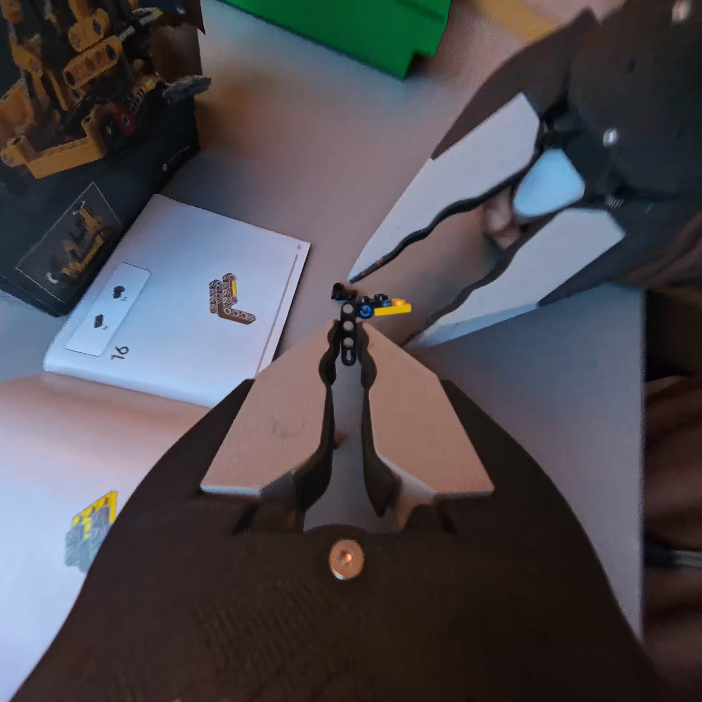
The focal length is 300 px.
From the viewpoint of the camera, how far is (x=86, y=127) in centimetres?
12.8

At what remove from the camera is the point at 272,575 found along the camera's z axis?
0.156 feet

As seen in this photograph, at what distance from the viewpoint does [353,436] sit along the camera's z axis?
167 millimetres

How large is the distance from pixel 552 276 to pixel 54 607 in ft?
0.727

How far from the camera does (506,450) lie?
0.238ft

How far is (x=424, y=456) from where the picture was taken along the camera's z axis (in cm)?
7.1

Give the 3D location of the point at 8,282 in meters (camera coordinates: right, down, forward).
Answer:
(-0.139, -0.028, 0.121)

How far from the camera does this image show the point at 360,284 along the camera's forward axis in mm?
202

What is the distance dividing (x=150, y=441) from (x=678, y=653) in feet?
0.962

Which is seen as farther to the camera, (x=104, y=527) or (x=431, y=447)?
(x=104, y=527)

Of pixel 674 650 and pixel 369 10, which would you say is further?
pixel 369 10

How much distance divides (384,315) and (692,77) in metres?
0.154

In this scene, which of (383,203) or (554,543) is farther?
(383,203)

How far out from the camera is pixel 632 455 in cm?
20.5

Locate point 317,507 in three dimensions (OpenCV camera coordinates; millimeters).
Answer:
(-17, 80, 151)

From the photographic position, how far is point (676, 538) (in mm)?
184

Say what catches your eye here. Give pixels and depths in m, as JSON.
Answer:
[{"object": "green bin", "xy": [360, 27], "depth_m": 0.258}, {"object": "yellow plate", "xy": [392, 308], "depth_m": 0.133}, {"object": "blue pin", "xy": [365, 311], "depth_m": 0.134}, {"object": "black set box", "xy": [72, 150], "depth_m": 0.126}, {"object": "open instruction booklet", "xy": [179, 303], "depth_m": 0.167}]

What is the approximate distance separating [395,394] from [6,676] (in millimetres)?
152
